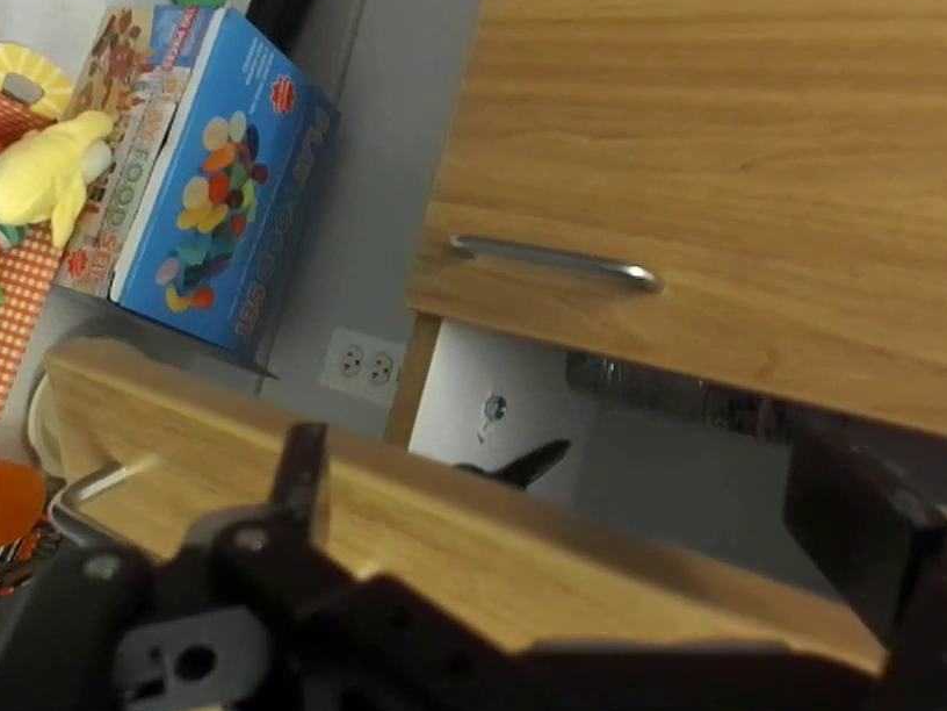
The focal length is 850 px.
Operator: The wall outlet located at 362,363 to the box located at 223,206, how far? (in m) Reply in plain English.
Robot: Roughly 0.23 m in a straight line.
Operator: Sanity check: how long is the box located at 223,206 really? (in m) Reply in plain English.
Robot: It measures roughly 0.28 m.
